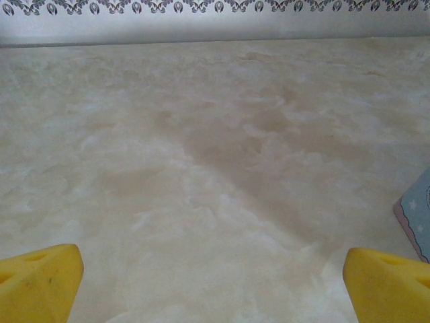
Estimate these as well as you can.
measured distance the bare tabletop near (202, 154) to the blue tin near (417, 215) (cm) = 16.1
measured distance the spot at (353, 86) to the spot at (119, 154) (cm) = 27.9
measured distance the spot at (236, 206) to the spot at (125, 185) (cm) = 9.0
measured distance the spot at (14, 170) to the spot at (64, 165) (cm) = 4.1
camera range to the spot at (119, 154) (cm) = 23.4
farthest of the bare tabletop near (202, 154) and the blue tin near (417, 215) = bare tabletop
